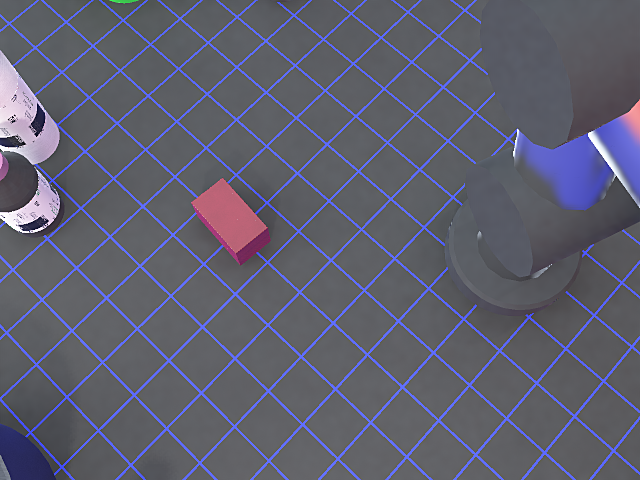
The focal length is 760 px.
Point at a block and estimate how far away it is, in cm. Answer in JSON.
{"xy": [231, 221], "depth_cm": 73.3}
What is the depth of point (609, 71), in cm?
41.5
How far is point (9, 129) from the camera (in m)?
0.72
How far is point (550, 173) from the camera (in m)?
0.53
